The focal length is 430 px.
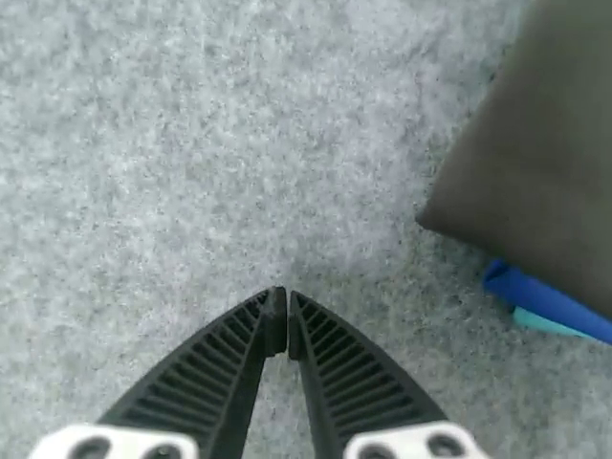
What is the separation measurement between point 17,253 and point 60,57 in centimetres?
7.1

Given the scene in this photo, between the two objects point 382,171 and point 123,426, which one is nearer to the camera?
point 123,426

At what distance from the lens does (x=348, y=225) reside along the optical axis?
0.151 m

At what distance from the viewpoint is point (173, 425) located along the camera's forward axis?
81mm

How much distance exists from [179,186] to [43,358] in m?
0.075

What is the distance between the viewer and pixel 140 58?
0.156 meters

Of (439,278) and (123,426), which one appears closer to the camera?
(123,426)

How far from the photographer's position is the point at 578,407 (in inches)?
5.79

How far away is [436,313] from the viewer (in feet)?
0.489

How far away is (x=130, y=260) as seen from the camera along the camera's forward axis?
152mm

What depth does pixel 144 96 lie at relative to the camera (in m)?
0.155

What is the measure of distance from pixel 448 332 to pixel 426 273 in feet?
0.071

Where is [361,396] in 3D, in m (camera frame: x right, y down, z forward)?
(0.012, 0.035, 0.088)

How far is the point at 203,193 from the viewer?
15.3 centimetres

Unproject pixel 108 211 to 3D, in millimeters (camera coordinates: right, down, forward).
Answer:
(-68, -5, 153)

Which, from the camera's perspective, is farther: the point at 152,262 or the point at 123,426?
the point at 152,262

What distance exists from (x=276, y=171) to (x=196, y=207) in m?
0.031

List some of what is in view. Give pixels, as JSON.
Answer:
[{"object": "dark olive shirt", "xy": [545, 163]}, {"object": "blue shirt", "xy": [545, 301]}]
